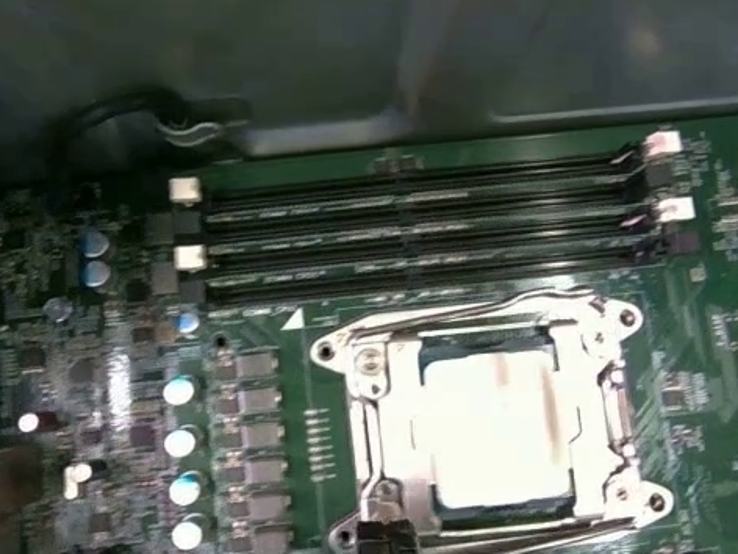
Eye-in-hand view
[request] Quick one: depth of the cpu cover near (382,434)?
[reply] roughly 181mm
[request] is the camera less than 400mm away from the point at (558,327)
Return a boolean.
[reply] true
[request] Work out how far the point at (113,30) is from the camera's viewpoint.
[reply] roughly 132mm
[request] Estimate how far from the lens the point at (582,105) is.
[reply] roughly 195mm
[request] Need the camera-distance difference: the point at (701,262) minus the point at (191,520).
[reply] roughly 28mm
[request] What depth would a depth sensor at the camera report for the point at (42,226)?
[reply] roughly 192mm
[request] Now find how far the point at (582,105) is from the cpu cover near (382,434).
[reply] roughly 117mm
